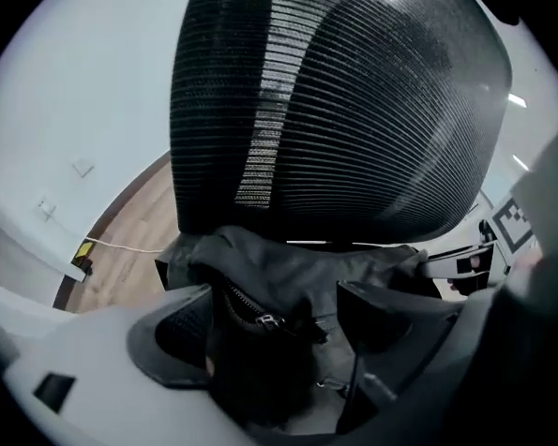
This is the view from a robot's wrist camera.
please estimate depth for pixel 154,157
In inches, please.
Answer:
About 26.8in
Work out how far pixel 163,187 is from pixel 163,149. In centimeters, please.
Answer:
About 31.4cm
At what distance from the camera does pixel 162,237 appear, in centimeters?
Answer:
About 54.6cm
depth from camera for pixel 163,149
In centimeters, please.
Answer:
About 73.0cm
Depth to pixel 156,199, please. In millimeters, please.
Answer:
About 637mm
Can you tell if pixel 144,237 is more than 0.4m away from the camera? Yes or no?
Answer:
Yes
